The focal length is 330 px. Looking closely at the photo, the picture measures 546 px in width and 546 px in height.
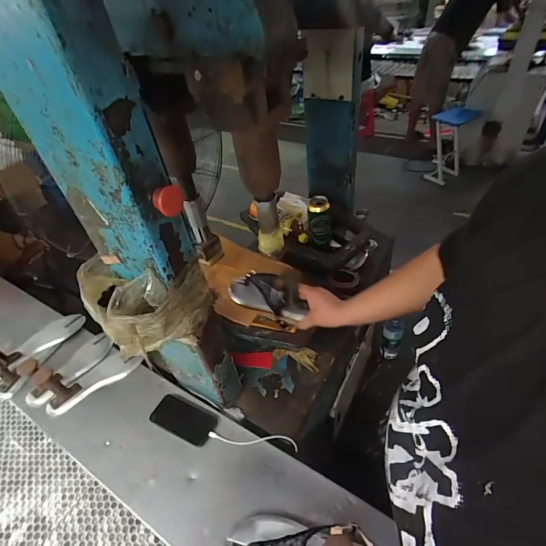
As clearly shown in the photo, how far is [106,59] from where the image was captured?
1.143 ft

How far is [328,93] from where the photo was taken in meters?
1.026

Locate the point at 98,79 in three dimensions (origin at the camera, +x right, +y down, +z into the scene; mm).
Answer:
(-172, -190, 345)

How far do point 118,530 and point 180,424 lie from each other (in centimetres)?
21.3

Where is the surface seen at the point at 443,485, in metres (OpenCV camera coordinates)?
(0.128, 0.160, 0.235)

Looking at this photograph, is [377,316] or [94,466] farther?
[94,466]

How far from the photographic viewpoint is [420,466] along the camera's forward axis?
293 mm

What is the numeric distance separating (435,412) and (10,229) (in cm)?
198.9

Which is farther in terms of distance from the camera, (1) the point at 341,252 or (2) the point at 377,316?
(1) the point at 341,252

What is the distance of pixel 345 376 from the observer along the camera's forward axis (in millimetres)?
1057

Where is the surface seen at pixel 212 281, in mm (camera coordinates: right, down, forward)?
(-156, 25, 874)

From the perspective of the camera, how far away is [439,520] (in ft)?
0.731

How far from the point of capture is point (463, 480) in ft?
0.706

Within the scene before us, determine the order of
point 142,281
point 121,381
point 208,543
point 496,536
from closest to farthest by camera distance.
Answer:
point 496,536 < point 142,281 < point 208,543 < point 121,381

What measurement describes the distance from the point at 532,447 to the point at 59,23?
0.477 m

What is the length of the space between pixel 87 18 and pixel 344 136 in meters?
0.784

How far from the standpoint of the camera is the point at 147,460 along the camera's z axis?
2.322 ft

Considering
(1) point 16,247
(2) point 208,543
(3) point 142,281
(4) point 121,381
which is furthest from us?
(1) point 16,247

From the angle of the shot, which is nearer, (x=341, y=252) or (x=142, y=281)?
(x=142, y=281)

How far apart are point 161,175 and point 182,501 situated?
1.987 ft

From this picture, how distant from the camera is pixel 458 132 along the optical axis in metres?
2.403

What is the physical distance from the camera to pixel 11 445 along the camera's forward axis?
0.794 metres

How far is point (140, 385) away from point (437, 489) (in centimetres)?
77.2
